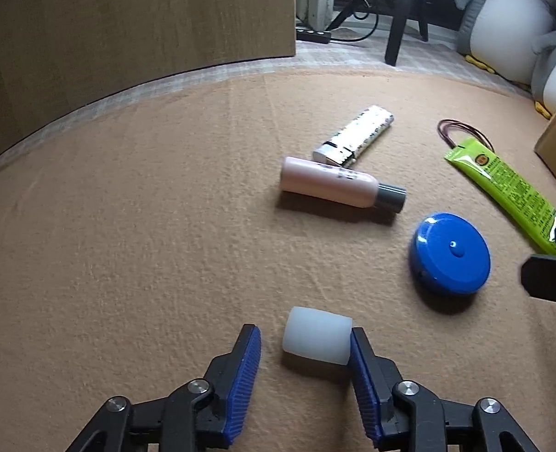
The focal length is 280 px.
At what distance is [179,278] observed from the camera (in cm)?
14.2

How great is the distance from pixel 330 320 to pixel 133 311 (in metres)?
0.102

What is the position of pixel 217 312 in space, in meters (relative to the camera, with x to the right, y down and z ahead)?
(-0.030, 0.041, 0.132)

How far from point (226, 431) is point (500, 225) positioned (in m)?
0.201

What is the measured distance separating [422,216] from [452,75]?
27.7 centimetres

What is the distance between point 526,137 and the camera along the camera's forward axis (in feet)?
0.709

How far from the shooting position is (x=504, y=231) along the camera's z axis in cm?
15.0

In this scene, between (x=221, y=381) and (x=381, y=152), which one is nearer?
(x=221, y=381)

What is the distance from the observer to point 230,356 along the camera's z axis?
93 millimetres

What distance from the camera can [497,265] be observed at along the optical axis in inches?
5.38

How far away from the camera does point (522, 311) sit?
0.390 feet

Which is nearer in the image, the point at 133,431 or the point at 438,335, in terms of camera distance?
the point at 133,431

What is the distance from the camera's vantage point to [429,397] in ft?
0.205

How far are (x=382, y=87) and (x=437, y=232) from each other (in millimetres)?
179

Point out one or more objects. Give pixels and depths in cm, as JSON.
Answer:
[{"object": "tan blanket", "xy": [117, 243], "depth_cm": 15.7}, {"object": "white silicone cap", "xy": [317, 342], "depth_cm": 10.9}]

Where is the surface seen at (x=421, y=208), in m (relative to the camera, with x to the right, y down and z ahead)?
(0.089, -0.012, 0.161)

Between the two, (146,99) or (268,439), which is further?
(146,99)

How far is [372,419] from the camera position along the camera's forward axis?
0.207 feet
